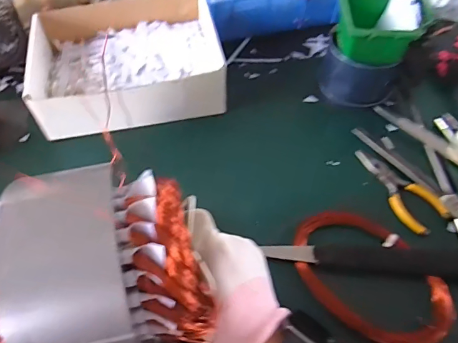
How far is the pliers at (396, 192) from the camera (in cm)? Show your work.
Edges: (355, 155), (427, 228)
Physical span parallel to the image plane ≈ 11.9 cm
Span in the image = √((427 - 355)² + (228 - 155)²) = 103 px
Focal length ≈ 410 px
Depth = focal length × physical span / span in the image = 410 × 11.9 / 103 = 47.4 cm
